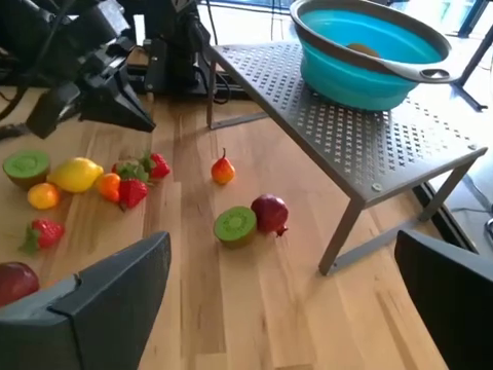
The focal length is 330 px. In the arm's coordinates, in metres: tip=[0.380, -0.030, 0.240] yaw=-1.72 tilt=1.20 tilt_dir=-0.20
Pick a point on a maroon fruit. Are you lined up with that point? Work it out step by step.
Maroon fruit: at (10, 282)
Where the gripper would land, going straight down: below the image
Gap right in the image ~ -0.205 m
Gap up in the image ~ 0.086 m
Image right, in the arm's axes = (cos(yaw), sin(yaw)) = (cos(-1.72), sin(-1.72)) = (-0.149, -0.989)
Image up, in the arm's axes = (-sin(yaw), cos(yaw)) = (0.989, -0.149)
Move = gap right * image right + gap up * image up = -0.205 * (-0.149, -0.989) + 0.086 * (0.989, -0.149) = (0.116, 0.190) m
New position = tip + move = (0.380, -0.030) + (0.116, 0.190) = (0.496, 0.160) m
Distance to move = sqrt(0.116**2 + 0.190**2) = 0.223 m
Lined up (within 0.02 m)? 0.223 >= 0.02, so no
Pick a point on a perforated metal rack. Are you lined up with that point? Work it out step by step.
Perforated metal rack: at (380, 150)
Where the gripper would land, going straight down: below the image
Gap right in the image ~ 0.133 m
Gap up in the image ~ 0.219 m
Image right, in the arm's axes = (cos(yaw), sin(yaw)) = (cos(-1.72), sin(-1.72)) = (-0.149, -0.989)
Image up, in the arm's axes = (-sin(yaw), cos(yaw)) = (0.989, -0.149)
Move = gap right * image right + gap up * image up = 0.133 * (-0.149, -0.989) + 0.219 * (0.989, -0.149) = (0.197, -0.164) m
New position = tip + move = (0.380, -0.030) + (0.197, -0.164) = (0.577, -0.194) m
Distance to move = sqrt(0.197**2 + (-0.164)**2) = 0.256 m
Lined up (within 0.02 m)? 0.256 >= 0.02, so no
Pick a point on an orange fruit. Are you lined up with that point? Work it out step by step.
Orange fruit: at (42, 193)
Where the gripper would land, going straight down: below the image
Gap right in the image ~ -0.234 m
Gap up in the image ~ 0.203 m
Image right, in the arm's axes = (cos(yaw), sin(yaw)) = (cos(-1.72), sin(-1.72)) = (-0.149, -0.989)
Image up, in the arm's axes = (-sin(yaw), cos(yaw)) = (0.989, -0.149)
Move = gap right * image right + gap up * image up = -0.234 * (-0.149, -0.989) + 0.203 * (0.989, -0.149) = (0.236, 0.201) m
New position = tip + move = (0.380, -0.030) + (0.236, 0.201) = (0.616, 0.171) m
Distance to move = sqrt(0.236**2 + 0.201**2) = 0.310 m
Lined up (within 0.02 m)? 0.310 >= 0.02, so no
